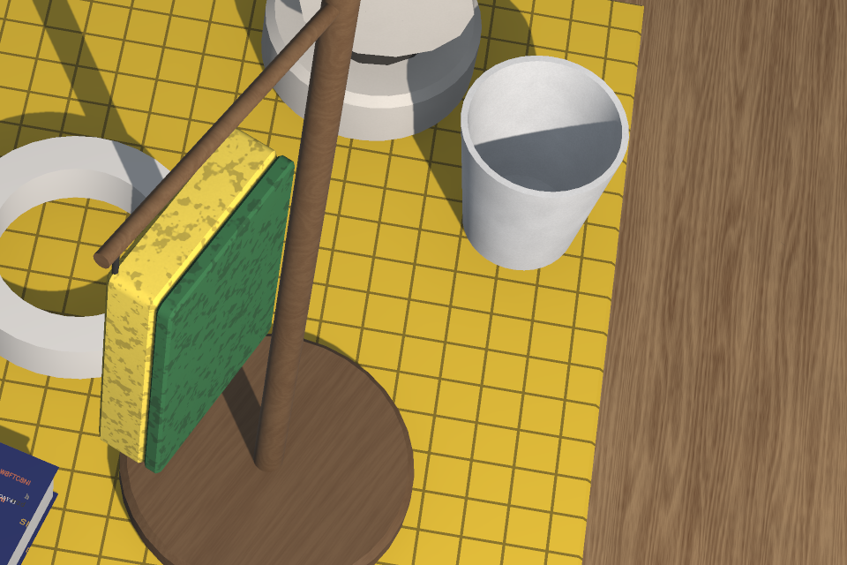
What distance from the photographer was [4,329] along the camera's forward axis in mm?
1273

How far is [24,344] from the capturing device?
1.273 meters

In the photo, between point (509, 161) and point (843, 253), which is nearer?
point (509, 161)

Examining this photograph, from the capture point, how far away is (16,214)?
132.7 cm

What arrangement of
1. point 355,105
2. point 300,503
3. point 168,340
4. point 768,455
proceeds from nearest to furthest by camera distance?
point 168,340, point 300,503, point 355,105, point 768,455

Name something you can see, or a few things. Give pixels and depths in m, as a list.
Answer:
- cup (537, 149): 1.354 m

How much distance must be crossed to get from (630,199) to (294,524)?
4.113 ft

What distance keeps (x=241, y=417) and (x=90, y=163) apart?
13.8 cm

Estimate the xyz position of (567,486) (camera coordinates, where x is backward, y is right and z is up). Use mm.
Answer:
(-1293, 63, -89)

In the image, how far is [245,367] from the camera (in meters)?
1.289

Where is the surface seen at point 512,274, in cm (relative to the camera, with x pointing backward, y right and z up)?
(-134.5, 4.0, 0.3)

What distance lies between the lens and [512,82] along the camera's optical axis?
131.6cm

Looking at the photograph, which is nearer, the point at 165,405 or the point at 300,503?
the point at 165,405

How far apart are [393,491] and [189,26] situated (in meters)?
0.264

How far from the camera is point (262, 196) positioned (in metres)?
0.943

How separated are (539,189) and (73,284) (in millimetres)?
219

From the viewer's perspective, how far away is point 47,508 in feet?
4.126

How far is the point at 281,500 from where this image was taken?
1258 mm
